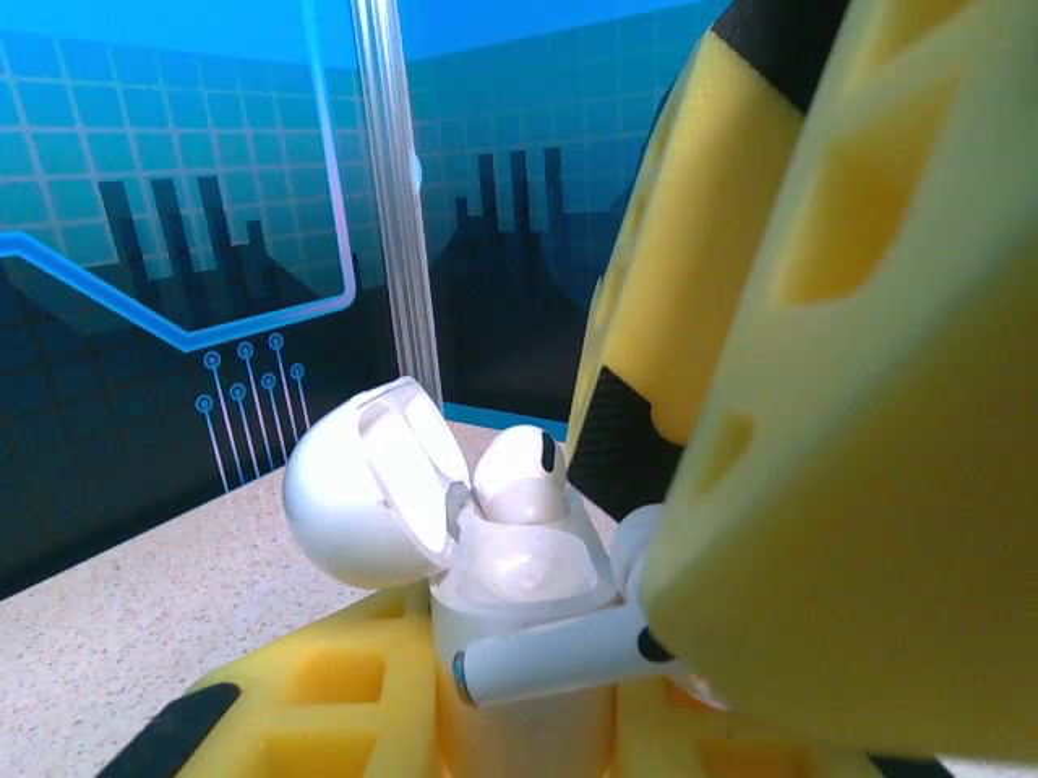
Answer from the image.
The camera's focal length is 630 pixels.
the lid at pixel (344, 490) grasp width: 2.3 cm
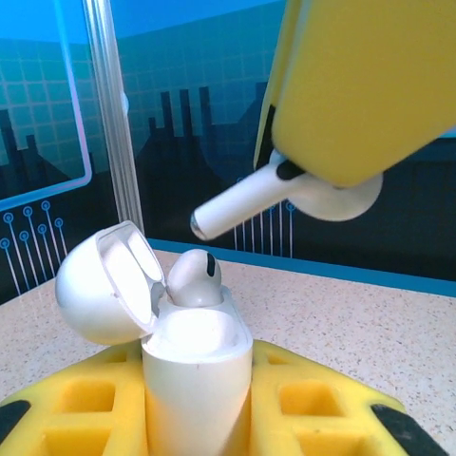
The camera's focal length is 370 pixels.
the white earbud at pixel (195, 275) grasp width: 1.2 cm
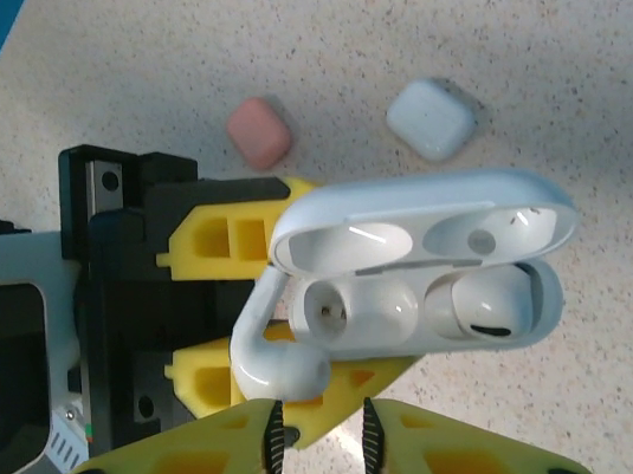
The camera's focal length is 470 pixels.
the white charging case at pixel (369, 246) grasp width: 5.6 cm
